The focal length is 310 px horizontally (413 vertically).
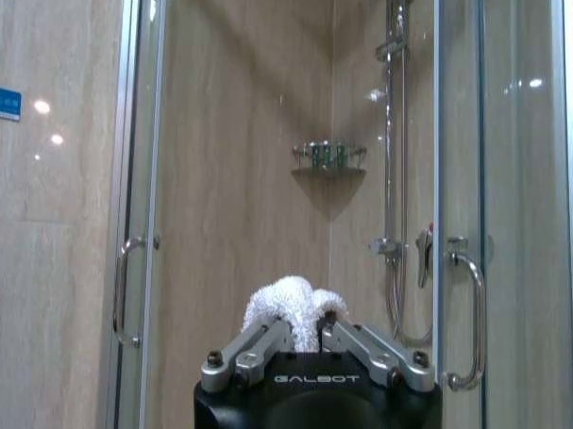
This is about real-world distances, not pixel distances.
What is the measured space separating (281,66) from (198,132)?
0.392 m

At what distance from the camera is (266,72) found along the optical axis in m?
1.169

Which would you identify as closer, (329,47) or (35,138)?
(35,138)

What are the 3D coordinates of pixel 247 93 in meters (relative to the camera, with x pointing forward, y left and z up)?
(1.130, 0.143, 0.333)

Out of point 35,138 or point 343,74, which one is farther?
point 343,74

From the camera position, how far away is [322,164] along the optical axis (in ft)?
4.036

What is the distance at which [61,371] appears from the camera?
0.844 meters

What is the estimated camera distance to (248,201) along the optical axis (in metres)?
1.109

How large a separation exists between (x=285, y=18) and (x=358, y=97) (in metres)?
0.373

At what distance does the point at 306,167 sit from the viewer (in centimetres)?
122.3

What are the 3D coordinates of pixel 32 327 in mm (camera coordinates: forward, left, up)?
(821, 678, -227)

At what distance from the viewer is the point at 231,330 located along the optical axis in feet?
3.474

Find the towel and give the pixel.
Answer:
(290,305)

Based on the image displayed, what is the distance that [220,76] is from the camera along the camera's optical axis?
109.0cm

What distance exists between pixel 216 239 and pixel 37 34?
662 millimetres

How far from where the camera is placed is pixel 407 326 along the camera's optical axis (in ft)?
3.390

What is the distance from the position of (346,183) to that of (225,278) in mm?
579
